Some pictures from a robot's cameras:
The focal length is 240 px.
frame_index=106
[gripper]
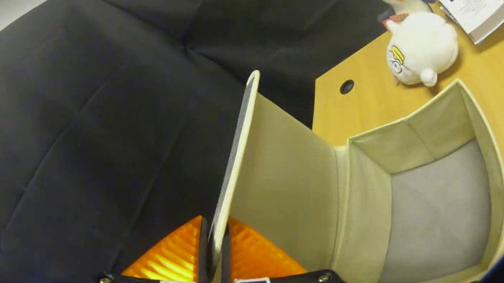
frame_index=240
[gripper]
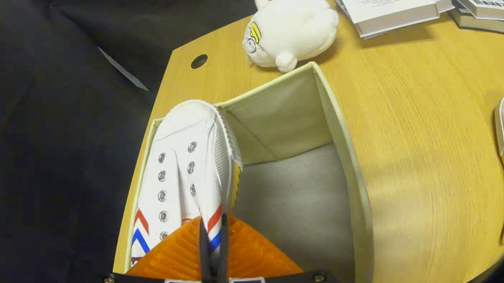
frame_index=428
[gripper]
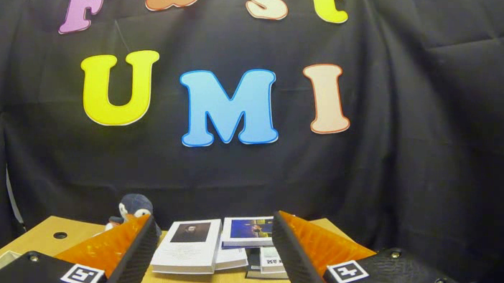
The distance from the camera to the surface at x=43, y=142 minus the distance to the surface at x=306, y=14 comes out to -7 in.
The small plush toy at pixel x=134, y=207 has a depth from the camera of 23 in.
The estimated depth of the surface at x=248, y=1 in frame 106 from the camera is 27 in.
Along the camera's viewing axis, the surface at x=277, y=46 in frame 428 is 34 in out.
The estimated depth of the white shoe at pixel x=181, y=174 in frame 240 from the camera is 6 in.
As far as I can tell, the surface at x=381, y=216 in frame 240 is 10 in from the camera.
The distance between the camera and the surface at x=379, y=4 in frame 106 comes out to 22 in.
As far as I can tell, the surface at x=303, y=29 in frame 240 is 14 in from the camera.
